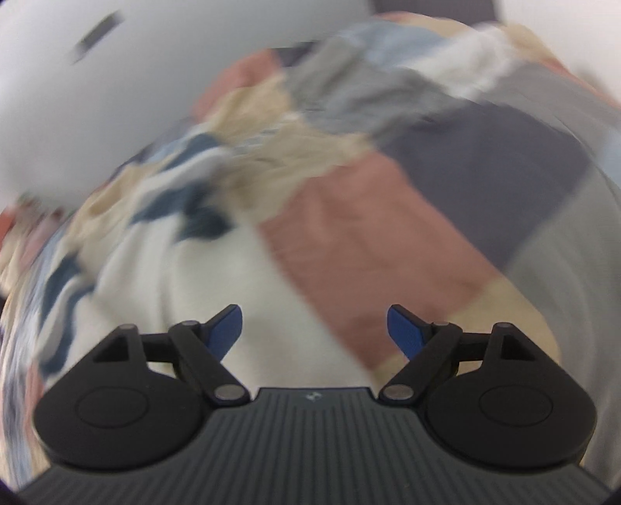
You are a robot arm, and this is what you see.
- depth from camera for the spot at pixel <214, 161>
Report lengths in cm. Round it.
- Approx. 27cm.
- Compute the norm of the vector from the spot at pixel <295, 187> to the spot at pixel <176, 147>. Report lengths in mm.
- Approx. 425mm.
